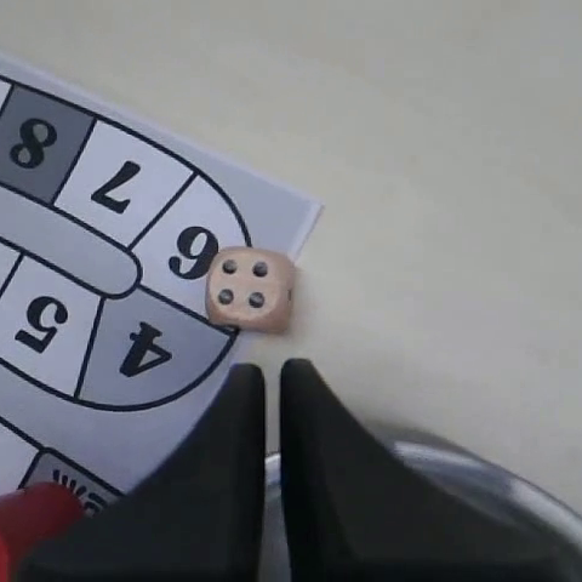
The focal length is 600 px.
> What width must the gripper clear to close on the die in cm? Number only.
3.1
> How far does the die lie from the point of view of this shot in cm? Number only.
21.4
